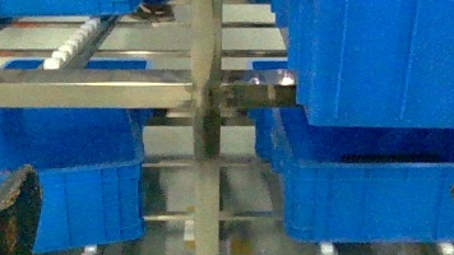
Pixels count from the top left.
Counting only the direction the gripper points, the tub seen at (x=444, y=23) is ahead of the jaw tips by 36.8 centimeters.
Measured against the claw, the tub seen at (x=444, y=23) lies right.
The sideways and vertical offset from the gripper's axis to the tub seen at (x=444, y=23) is 21.1 centimeters right and 14.3 centimeters down.
